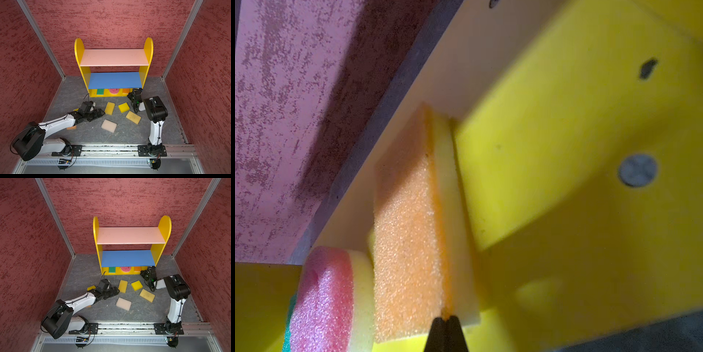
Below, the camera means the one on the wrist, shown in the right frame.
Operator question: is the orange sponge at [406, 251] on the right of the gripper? no
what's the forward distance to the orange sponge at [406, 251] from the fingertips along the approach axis 4.3 cm
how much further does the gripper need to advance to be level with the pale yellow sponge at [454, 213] 4.7 cm
